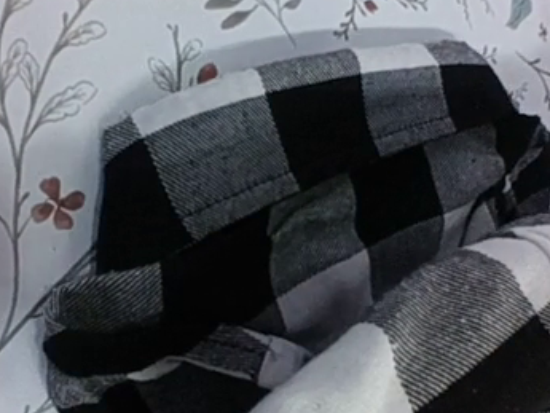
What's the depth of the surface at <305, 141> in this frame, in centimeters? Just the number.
15.7
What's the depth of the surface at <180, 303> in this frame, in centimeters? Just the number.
13.8
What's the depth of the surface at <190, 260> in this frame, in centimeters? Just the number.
13.7
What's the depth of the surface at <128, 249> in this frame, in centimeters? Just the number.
13.1
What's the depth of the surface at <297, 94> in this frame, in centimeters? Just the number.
15.7
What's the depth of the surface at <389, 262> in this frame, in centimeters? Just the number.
18.1
